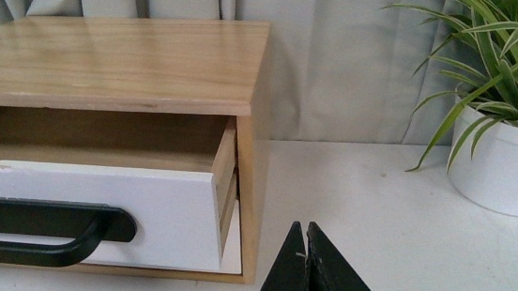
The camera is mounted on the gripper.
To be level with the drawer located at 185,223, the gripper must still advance 0.10 m.
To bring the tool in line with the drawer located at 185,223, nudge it left.
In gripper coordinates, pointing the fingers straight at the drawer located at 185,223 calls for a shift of 0.06 m left and 0.09 m down.
